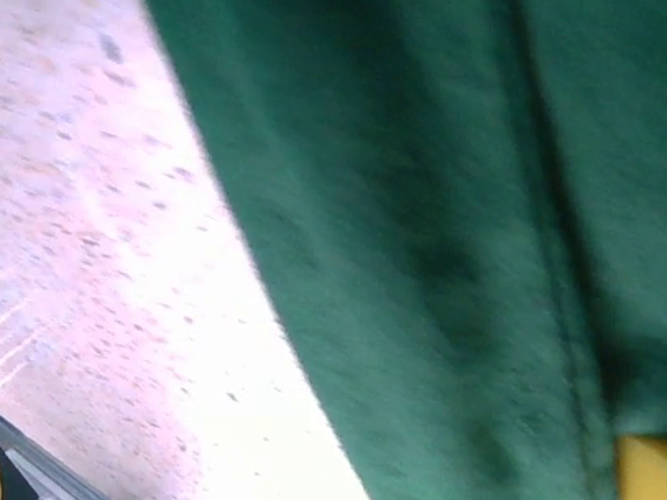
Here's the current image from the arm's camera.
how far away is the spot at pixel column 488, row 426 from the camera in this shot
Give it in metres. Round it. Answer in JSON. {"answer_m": 0.11}
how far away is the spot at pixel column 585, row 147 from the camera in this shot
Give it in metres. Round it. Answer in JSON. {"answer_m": 0.07}
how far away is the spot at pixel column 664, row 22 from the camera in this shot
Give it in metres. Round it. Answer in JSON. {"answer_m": 0.06}
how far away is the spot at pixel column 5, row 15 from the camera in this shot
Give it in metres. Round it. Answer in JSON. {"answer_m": 0.13}
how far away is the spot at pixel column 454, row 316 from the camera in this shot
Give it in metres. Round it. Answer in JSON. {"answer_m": 0.10}
